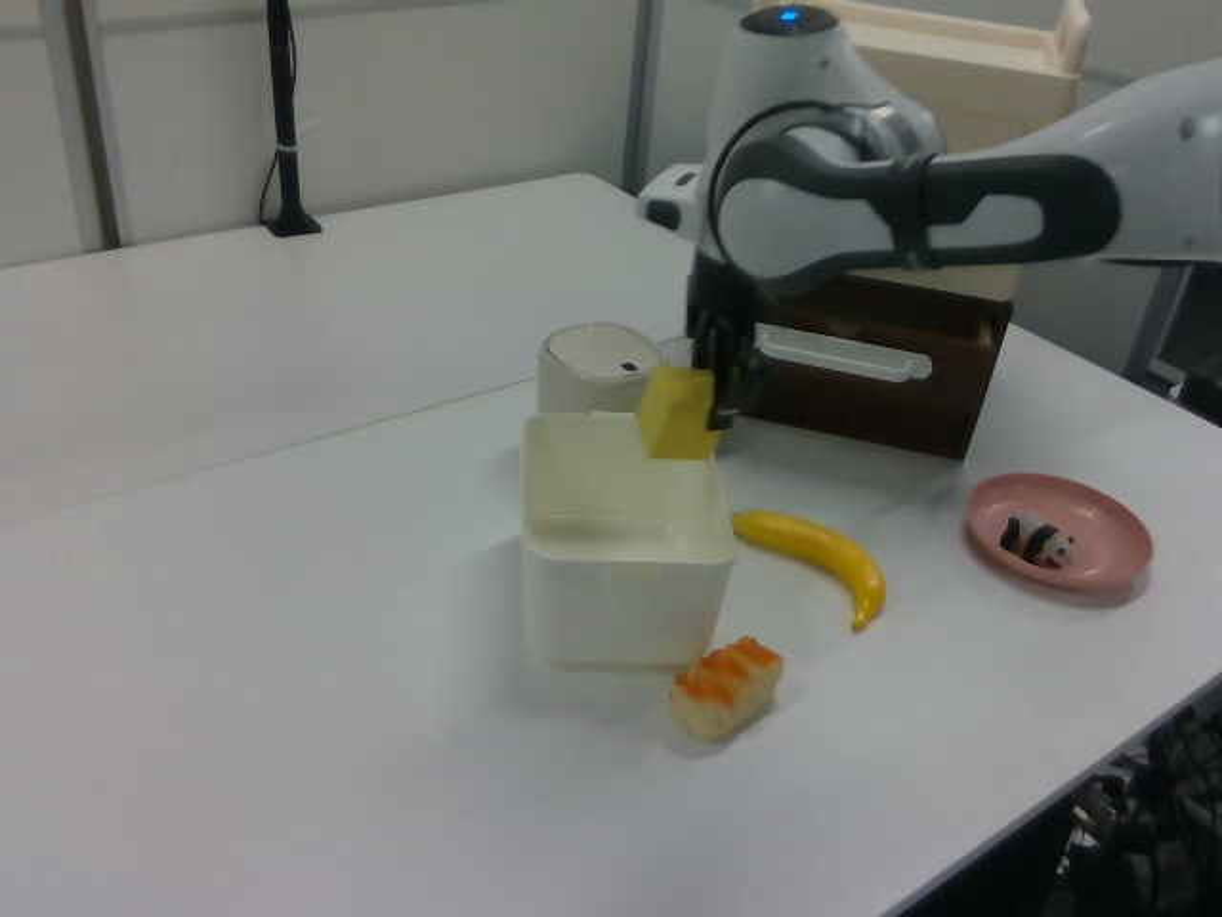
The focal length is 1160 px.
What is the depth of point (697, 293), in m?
0.94
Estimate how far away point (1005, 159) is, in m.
0.65
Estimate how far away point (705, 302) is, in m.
0.94
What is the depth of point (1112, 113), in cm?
63.6
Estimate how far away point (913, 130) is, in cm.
78.1
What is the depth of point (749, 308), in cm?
93.2
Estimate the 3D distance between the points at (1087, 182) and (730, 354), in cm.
38.3
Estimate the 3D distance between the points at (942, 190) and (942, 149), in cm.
14.6
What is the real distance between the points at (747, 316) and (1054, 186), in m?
0.33
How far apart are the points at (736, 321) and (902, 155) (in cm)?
21.4
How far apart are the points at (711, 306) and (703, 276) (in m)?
0.03
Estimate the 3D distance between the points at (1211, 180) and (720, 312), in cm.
40.0
